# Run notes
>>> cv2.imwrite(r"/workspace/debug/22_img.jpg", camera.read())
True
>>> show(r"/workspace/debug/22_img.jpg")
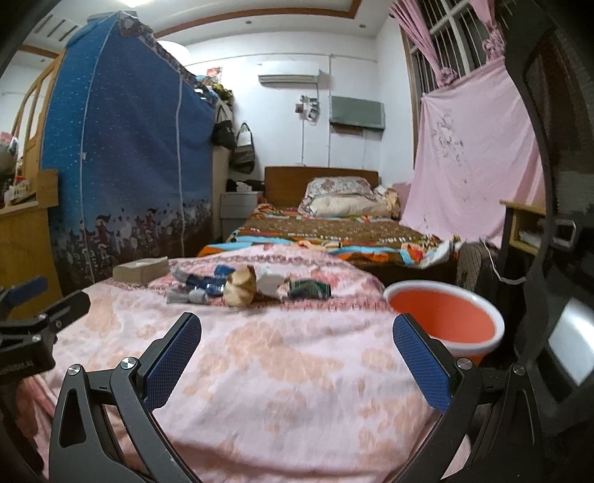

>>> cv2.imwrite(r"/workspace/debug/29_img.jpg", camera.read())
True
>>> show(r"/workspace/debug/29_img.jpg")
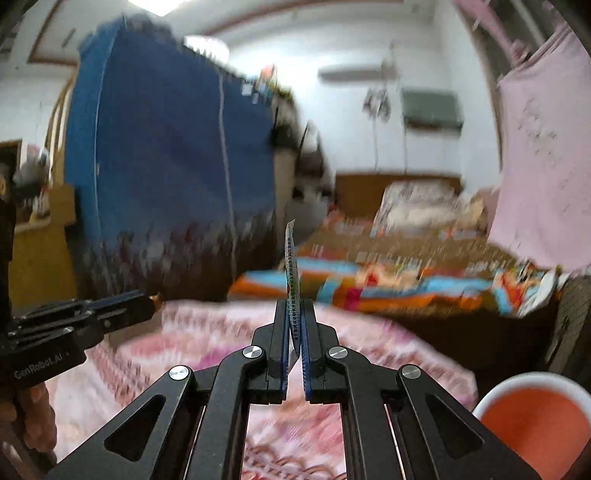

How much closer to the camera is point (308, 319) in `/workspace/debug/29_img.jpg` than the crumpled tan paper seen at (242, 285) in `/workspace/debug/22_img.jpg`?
21.1 cm.
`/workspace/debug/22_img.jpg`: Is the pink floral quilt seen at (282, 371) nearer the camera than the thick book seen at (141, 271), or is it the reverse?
The pink floral quilt.
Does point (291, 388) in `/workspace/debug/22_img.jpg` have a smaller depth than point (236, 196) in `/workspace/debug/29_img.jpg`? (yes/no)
Yes.
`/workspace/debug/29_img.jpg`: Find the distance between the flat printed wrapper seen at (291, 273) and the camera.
Approximately 11.6 cm.
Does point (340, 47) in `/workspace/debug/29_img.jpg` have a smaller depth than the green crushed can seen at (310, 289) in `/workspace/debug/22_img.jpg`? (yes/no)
No.
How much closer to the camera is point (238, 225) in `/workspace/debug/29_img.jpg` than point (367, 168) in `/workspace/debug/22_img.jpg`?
129.2 cm.
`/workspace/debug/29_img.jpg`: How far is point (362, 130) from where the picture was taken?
Approximately 236.5 cm.
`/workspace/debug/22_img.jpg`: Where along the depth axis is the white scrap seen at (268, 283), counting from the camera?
Approximately 35.6 cm.
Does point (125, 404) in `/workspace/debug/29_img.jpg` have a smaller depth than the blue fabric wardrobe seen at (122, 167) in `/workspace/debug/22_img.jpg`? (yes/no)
Yes.
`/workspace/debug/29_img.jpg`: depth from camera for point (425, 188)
Approximately 187.3 cm.
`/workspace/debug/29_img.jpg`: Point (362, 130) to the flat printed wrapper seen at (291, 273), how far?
Approximately 267.5 cm.
